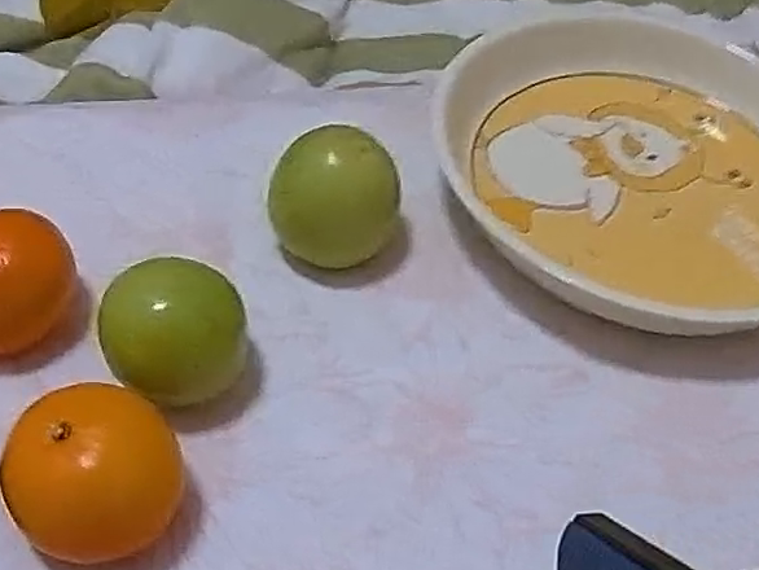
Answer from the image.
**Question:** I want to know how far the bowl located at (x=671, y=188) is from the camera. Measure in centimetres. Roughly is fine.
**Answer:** About 40 centimetres.

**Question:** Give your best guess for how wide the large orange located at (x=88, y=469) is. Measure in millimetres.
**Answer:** Probably around 56 millimetres.

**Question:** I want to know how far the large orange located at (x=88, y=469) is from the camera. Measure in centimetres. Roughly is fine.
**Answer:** I'd estimate 28 centimetres.

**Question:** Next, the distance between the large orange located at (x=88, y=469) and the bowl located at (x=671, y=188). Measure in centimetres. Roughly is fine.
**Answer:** It comes to 28 centimetres.

